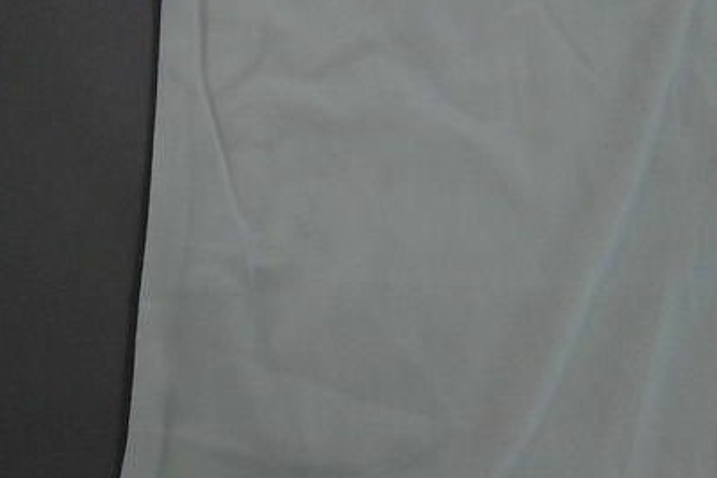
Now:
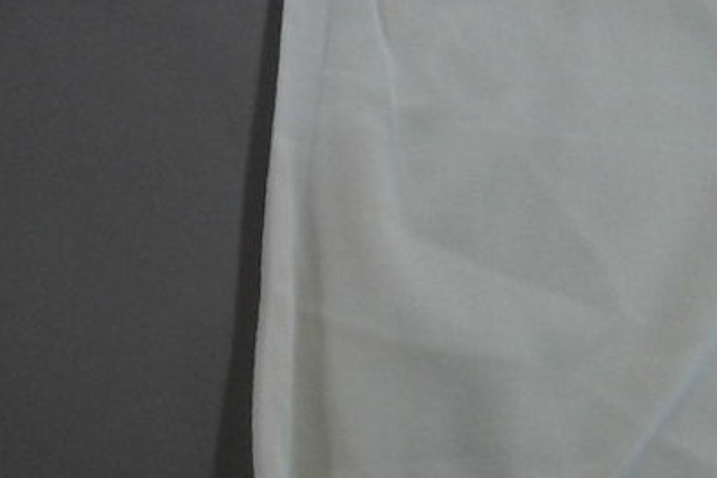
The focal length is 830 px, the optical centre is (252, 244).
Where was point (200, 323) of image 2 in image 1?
[96, 457]
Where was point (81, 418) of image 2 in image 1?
out of view
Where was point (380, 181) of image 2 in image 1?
[239, 328]
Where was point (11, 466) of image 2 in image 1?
out of view
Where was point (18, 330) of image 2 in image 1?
out of view
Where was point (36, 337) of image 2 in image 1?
out of view
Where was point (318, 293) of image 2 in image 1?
[192, 425]
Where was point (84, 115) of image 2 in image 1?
out of view
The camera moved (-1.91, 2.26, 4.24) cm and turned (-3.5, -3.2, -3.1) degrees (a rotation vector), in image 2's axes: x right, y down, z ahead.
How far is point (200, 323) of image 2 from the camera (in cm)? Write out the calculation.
Same point in image 1: (96, 457)
Lens distortion: small
Corrected for the turn = (96, 457) rotated by (3.5, 3.2, 3.1) degrees = (136, 395)
Parallax in y = 395 − 323 = 72 px
Pixels from centre = 395 − 244 = 151 px
Depth = (focal length × move down − pixels from centre × move ahead) ÷ parallax = (830 × 2.26 − 151 × 4.24) ÷ 72 = (1875.8 − 640.24) ÷ 72 = 1235.56 ÷ 72 = 17.2 cm
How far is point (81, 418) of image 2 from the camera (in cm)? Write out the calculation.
Same point in image 1: out of view, so can't triangulate
Estimated depth ≈ 16.7 cm
